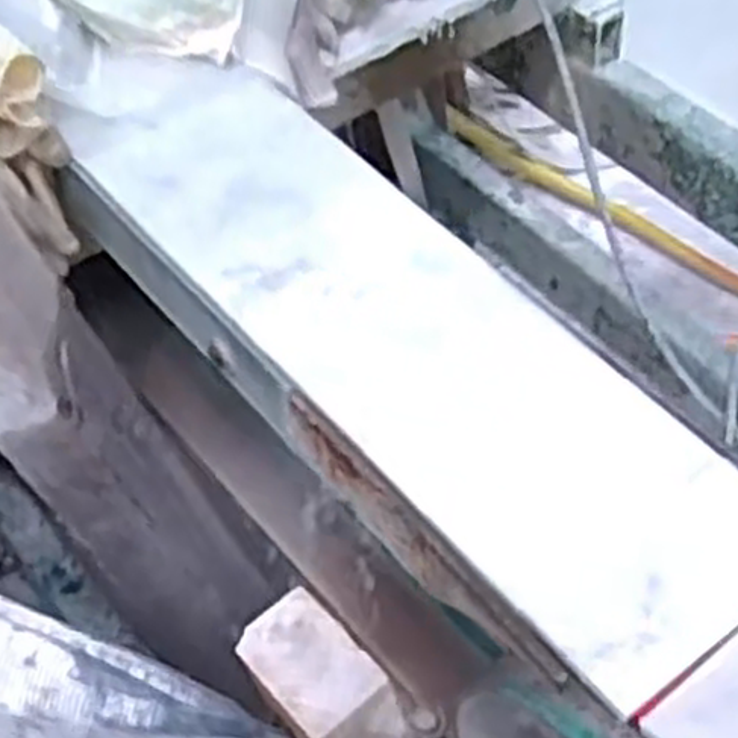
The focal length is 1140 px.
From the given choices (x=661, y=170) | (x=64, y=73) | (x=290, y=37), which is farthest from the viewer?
(x=661, y=170)

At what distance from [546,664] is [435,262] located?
26.5 cm

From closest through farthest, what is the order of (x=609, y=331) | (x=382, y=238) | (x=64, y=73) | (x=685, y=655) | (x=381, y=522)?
(x=685, y=655) < (x=381, y=522) < (x=382, y=238) < (x=64, y=73) < (x=609, y=331)

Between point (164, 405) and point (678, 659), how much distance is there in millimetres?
597

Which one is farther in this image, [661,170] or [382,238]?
[661,170]

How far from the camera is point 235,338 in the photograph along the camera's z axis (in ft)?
2.27

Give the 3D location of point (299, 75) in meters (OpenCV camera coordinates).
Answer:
(-0.053, -0.227, 0.912)

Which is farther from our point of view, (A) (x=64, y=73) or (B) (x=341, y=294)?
(A) (x=64, y=73)

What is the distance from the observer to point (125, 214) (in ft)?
2.45

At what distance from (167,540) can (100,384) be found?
15.4 cm

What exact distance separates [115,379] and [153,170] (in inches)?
7.20

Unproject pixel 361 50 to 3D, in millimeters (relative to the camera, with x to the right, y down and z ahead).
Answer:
(-5, -262, 970)

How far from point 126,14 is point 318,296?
284mm

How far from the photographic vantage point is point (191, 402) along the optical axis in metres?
1.02

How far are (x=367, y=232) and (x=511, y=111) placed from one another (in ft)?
3.80

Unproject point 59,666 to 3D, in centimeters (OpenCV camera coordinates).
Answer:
(-18.0, 17.3, 66.5)

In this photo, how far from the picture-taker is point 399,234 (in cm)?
71.6

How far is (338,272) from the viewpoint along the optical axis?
701mm

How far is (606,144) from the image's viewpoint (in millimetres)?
1311

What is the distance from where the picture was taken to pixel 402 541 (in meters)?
0.62

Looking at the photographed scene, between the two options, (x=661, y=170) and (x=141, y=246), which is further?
(x=661, y=170)

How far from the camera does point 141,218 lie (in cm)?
74.1

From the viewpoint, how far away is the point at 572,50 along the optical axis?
1.23 m
